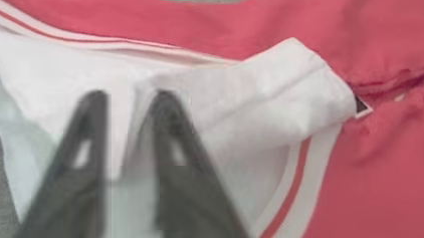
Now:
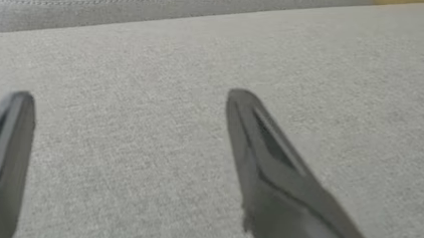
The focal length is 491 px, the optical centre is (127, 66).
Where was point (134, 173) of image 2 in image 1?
hidden
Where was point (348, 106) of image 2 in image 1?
out of view
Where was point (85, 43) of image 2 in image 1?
out of view
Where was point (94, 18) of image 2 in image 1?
out of view
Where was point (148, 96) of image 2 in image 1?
out of view
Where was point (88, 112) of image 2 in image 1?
out of view
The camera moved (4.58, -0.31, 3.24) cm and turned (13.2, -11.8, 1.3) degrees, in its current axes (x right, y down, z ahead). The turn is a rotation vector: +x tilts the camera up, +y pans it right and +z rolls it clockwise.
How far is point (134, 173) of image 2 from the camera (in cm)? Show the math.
Match in image 1: hidden, so can't triangulate
Estimated depth ~ 20.3 cm
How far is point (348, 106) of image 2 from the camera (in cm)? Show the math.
Match in image 1: out of view, so can't triangulate
Estimated depth ~ 26.1 cm
